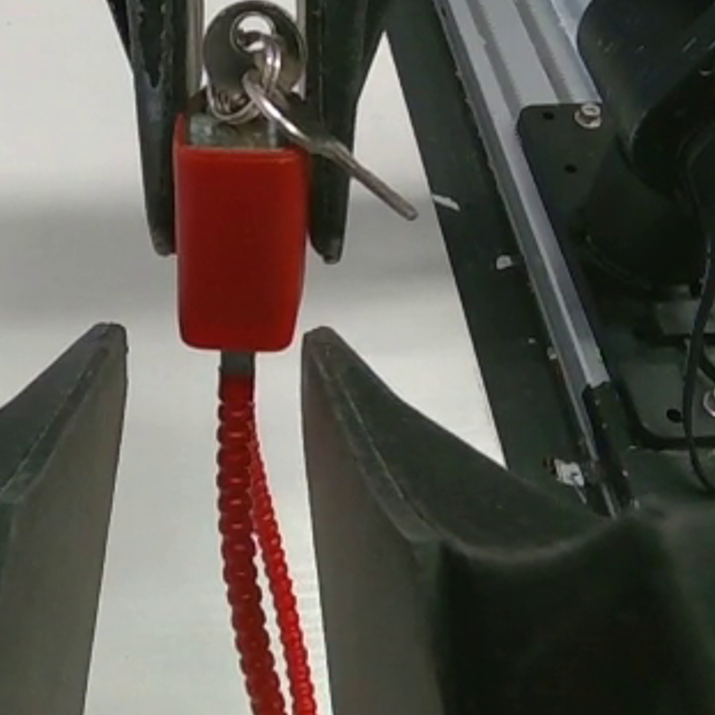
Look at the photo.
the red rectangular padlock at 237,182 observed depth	5 inches
